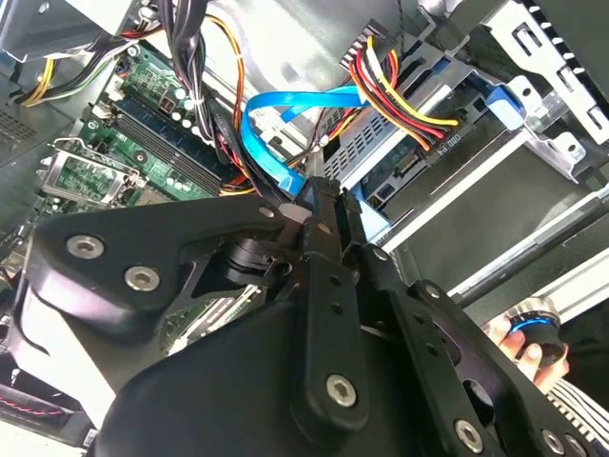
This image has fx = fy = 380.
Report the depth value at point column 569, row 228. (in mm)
172 mm

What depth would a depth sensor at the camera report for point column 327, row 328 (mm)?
74 mm

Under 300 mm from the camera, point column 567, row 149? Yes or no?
Yes

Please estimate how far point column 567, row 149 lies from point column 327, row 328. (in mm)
152 mm

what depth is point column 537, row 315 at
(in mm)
414 mm

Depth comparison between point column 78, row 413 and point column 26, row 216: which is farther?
Point column 26, row 216

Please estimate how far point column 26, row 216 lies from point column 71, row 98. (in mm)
135 mm

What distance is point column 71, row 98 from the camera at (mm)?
304 mm

